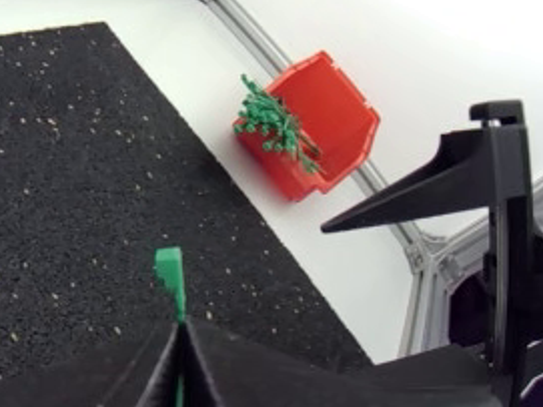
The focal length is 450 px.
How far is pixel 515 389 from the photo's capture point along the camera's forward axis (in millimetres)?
194

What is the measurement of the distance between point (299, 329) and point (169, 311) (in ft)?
0.546

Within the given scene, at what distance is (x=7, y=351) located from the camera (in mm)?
231

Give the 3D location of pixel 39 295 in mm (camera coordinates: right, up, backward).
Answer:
(-152, -62, -268)

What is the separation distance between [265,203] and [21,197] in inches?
12.54

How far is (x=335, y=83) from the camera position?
69.5 centimetres

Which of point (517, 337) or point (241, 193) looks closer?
point (517, 337)

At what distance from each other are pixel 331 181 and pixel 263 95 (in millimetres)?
131

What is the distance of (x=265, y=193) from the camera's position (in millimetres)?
577

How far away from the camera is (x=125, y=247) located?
34.7 cm

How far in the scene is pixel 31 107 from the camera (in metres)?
0.345

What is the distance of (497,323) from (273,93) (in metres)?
0.441

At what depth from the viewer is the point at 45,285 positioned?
275mm

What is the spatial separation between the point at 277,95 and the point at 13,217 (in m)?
0.424

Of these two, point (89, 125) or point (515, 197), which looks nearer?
point (515, 197)

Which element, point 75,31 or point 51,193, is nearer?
point 51,193

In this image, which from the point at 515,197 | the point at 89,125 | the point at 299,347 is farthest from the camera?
the point at 299,347

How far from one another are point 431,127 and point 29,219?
0.699m

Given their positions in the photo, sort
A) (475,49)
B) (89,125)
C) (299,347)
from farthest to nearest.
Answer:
(475,49)
(299,347)
(89,125)

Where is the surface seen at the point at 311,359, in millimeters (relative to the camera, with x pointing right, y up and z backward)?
(46, -160, -451)

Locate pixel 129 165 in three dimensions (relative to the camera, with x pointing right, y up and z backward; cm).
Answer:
(-12.9, 3.5, -39.9)

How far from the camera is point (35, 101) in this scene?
13.85 inches

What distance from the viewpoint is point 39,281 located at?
0.274m
